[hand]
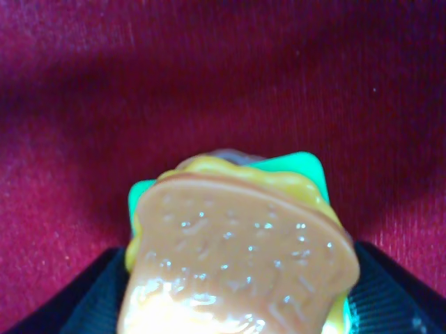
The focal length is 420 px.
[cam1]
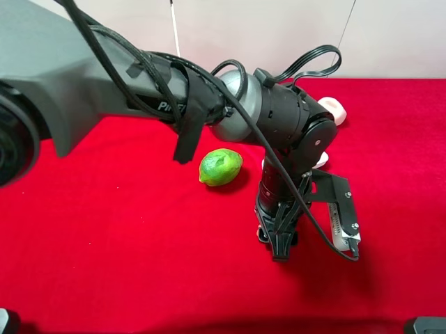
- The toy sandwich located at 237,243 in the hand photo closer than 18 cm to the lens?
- Yes.
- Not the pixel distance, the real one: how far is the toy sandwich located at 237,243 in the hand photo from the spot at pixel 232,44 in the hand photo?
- Roughly 5.1 cm.
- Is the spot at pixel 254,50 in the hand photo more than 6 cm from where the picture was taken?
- Yes.
